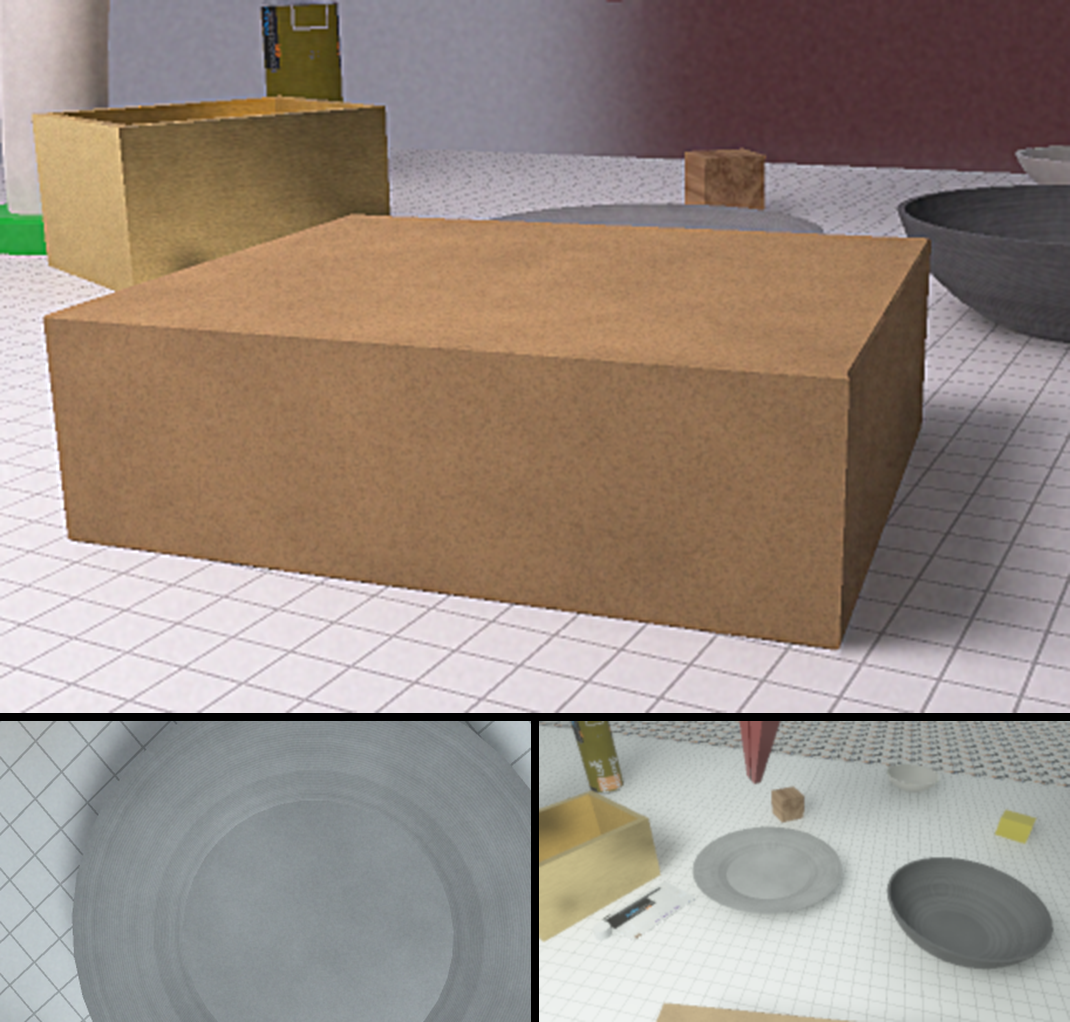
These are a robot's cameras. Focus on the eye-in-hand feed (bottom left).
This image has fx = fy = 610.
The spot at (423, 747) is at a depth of 21 centimetres.
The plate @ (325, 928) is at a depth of 23 centimetres.
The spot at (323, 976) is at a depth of 23 centimetres.
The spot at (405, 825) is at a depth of 22 centimetres.
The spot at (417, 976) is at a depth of 22 centimetres.
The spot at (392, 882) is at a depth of 22 centimetres.
